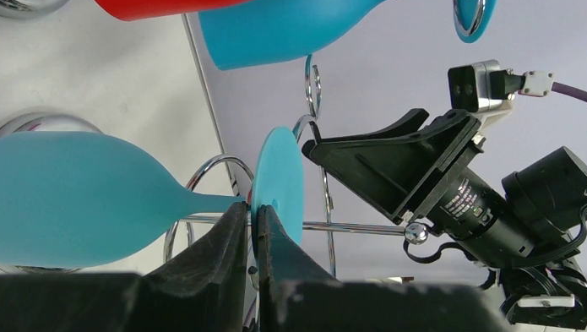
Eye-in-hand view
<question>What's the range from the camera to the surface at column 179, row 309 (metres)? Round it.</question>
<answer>Its depth is about 0.04 metres.</answer>
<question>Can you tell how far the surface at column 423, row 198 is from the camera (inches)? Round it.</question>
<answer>Close to 11 inches.</answer>
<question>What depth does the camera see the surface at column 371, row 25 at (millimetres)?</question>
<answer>About 554 millimetres.</answer>
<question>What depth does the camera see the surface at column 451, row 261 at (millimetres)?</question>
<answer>830 millimetres from the camera.</answer>
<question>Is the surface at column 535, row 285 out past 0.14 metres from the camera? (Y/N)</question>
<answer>Y.</answer>
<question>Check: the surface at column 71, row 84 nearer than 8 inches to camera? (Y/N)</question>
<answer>N.</answer>
